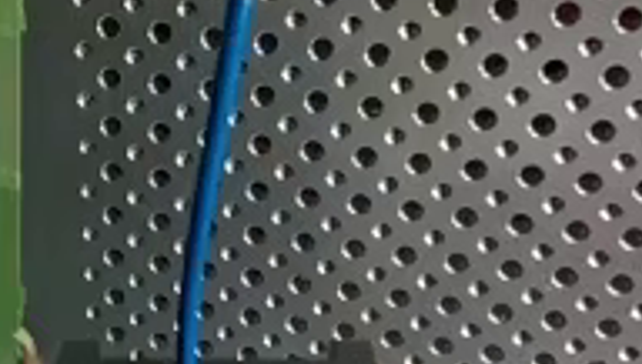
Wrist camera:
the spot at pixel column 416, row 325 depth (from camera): 42.0cm.
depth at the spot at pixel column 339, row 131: 38.8cm.
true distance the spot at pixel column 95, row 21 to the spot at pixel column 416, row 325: 17.8cm.
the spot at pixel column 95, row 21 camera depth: 37.6cm.
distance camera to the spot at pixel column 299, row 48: 37.2cm.
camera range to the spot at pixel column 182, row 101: 38.6cm.
